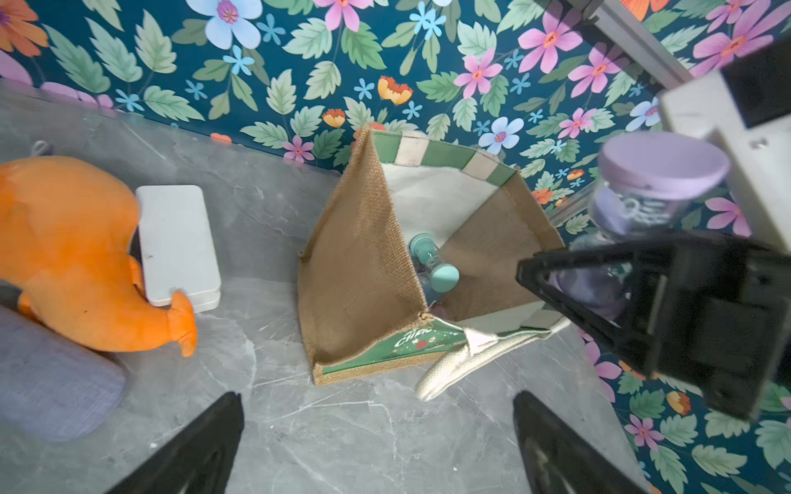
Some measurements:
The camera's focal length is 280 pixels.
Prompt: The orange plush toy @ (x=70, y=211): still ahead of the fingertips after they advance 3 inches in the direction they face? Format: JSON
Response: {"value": true}

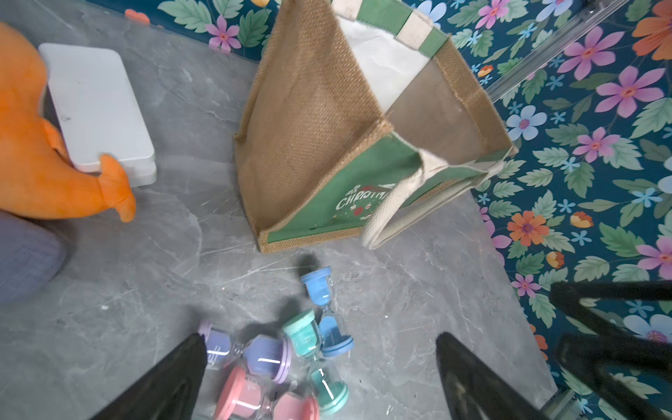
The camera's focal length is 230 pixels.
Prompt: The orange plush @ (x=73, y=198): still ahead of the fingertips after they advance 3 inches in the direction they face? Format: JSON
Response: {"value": true}

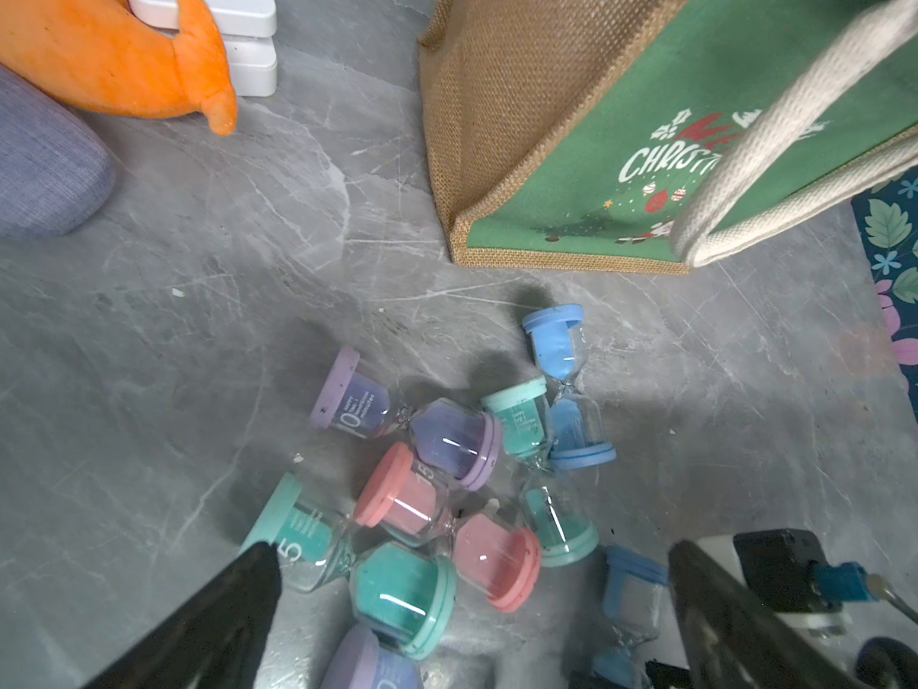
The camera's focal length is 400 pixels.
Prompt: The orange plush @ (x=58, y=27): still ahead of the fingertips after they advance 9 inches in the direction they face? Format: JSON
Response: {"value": false}

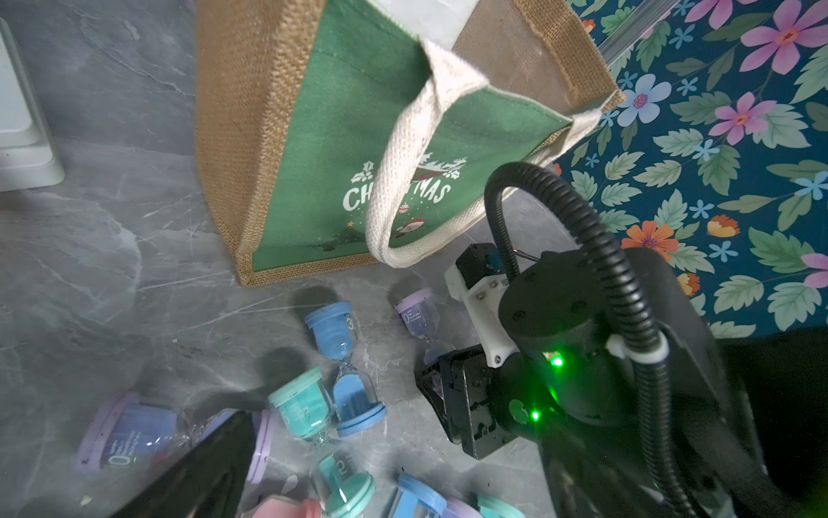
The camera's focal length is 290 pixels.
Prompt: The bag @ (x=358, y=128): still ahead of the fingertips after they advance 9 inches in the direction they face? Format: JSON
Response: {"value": false}

